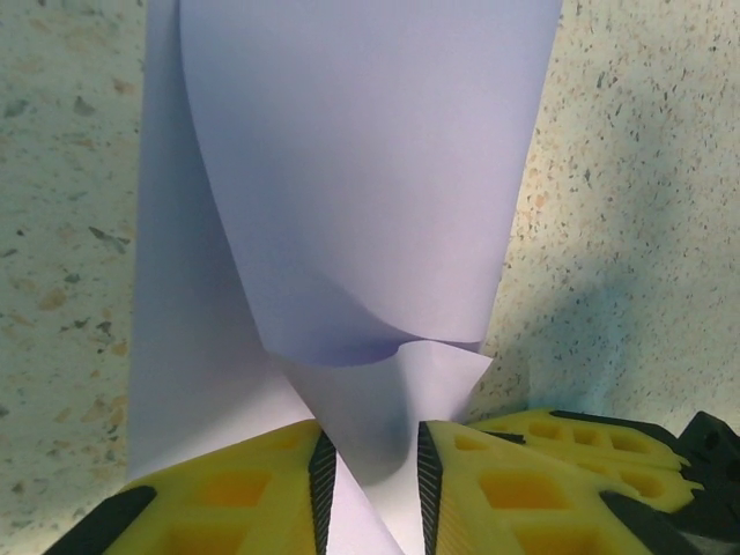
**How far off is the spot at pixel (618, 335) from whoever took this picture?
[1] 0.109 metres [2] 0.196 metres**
2

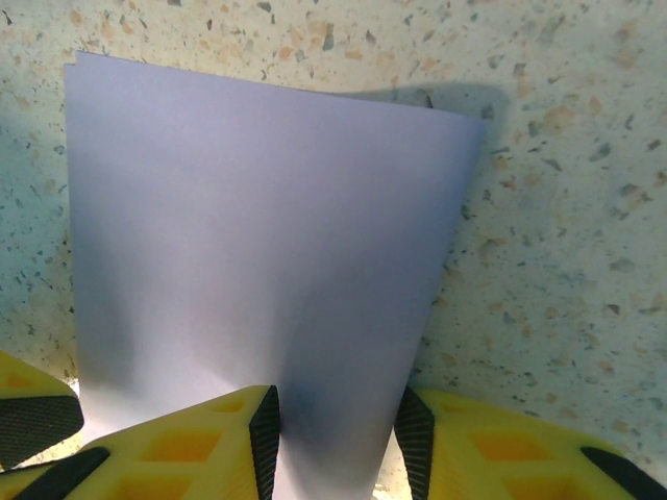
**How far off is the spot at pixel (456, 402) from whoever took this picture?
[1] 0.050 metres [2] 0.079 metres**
2

